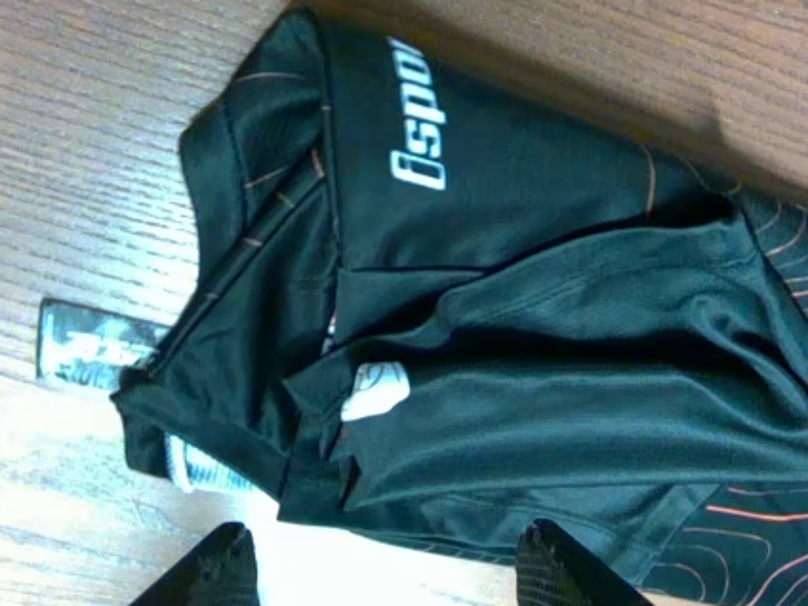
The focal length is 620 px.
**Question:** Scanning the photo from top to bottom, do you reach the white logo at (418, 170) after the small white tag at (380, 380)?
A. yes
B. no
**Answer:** B. no

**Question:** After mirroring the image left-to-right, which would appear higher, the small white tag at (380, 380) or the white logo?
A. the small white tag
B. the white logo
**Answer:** B. the white logo

